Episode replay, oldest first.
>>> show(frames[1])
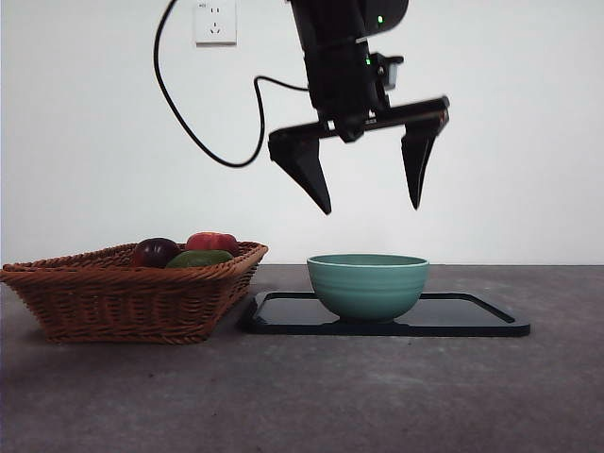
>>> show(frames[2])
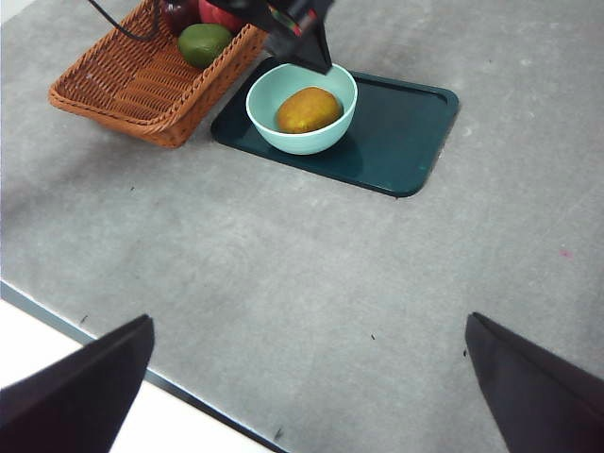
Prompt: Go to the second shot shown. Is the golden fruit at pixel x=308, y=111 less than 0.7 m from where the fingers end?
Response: yes

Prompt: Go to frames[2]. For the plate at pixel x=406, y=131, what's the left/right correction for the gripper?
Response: right: 0.109 m

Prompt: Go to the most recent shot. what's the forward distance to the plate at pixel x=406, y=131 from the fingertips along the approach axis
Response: 0.383 m

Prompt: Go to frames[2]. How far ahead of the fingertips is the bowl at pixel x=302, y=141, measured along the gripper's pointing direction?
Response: 0.331 m

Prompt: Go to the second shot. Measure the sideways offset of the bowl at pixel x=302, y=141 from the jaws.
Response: left: 0.007 m

